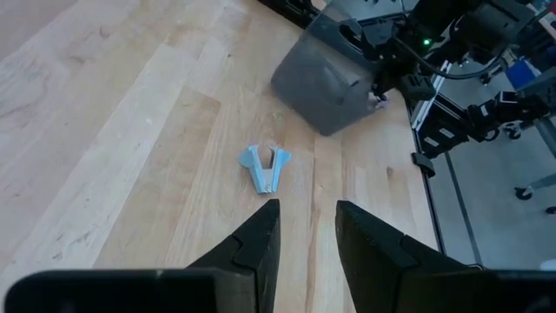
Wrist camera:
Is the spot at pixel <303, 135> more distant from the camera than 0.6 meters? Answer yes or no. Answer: No
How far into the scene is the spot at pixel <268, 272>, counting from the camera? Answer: It's about 0.075 meters away.
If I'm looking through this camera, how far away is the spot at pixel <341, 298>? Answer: Roughly 0.297 meters.
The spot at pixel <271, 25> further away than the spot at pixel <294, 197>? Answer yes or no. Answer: Yes
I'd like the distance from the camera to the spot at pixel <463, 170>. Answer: Estimated at 2.645 meters.
